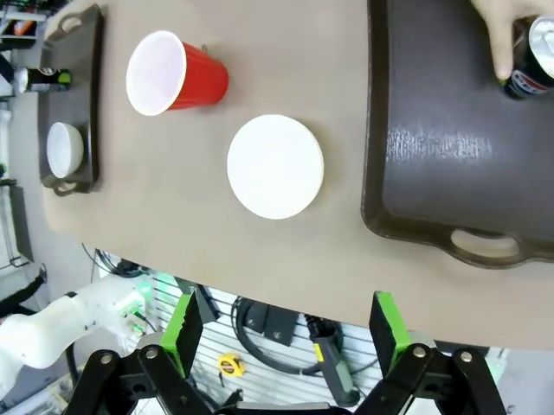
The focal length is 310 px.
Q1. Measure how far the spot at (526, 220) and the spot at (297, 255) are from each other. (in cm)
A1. 28.3cm.

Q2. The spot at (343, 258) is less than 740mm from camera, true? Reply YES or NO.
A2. YES.

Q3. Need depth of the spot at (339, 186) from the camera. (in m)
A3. 0.357m.

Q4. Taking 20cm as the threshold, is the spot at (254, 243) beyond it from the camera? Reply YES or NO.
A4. YES.

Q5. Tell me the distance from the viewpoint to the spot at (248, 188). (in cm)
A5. 35.1cm.

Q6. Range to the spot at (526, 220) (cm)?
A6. 26.9cm.

